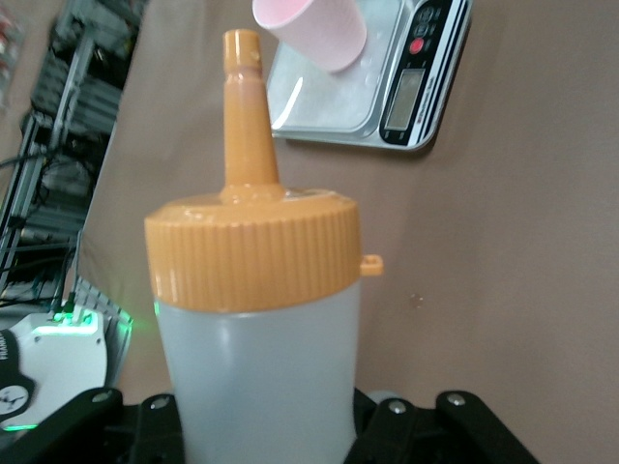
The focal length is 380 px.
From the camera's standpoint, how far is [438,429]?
0.329 feet

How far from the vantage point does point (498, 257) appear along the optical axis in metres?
0.278

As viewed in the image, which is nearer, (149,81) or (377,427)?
(377,427)

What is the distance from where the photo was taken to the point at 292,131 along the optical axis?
38.5cm

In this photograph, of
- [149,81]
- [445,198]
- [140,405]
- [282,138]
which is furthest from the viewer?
[149,81]

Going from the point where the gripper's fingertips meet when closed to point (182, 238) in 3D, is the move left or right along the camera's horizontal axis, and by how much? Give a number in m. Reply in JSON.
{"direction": "left", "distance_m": 0.017}

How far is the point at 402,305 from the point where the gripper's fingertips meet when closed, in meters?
0.174

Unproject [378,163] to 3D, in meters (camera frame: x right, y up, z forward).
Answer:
(0.063, 0.066, 0.356)

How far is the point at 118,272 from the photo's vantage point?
23.81 inches

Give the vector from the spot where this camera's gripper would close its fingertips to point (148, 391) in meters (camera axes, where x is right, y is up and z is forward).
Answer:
(-0.208, -0.153, 0.334)

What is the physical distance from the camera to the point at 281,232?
8.3cm

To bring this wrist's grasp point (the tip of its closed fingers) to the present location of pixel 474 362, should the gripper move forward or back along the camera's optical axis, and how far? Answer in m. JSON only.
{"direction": "forward", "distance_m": 0.110}

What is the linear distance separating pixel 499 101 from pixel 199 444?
0.319 meters

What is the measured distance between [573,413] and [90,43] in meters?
1.587

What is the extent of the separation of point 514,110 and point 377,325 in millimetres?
206

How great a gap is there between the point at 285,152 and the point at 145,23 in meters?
0.523

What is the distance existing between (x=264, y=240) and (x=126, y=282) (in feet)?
1.904

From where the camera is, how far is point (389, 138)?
33.0cm

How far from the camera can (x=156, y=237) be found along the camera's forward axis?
0.282 ft

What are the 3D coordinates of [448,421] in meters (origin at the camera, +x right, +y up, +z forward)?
(0.036, -0.050, 0.099)

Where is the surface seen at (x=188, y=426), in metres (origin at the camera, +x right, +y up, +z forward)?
(-0.031, -0.049, 0.094)

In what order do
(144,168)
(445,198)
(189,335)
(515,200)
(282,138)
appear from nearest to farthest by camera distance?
(189,335)
(515,200)
(445,198)
(282,138)
(144,168)

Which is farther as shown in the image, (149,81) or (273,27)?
(149,81)

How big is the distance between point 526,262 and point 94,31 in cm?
153.2

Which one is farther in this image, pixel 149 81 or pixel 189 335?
pixel 149 81

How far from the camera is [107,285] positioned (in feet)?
2.019

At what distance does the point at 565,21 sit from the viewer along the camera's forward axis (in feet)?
0.931
